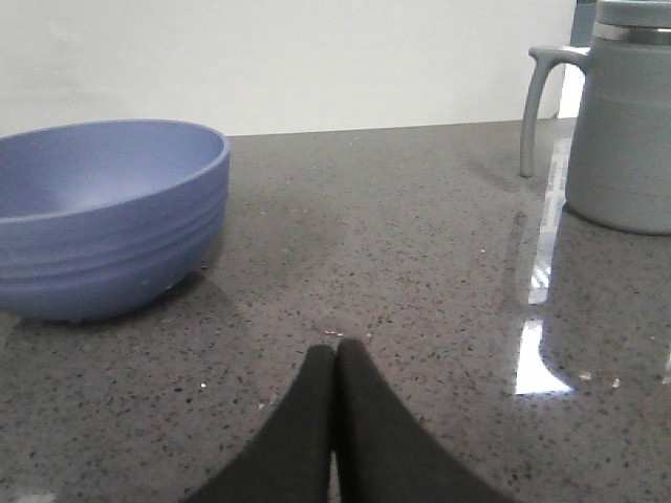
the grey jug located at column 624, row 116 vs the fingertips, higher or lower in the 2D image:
higher
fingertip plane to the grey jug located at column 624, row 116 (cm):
20.5
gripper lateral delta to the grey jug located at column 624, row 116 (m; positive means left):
-0.168
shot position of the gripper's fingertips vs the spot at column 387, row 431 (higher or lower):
higher
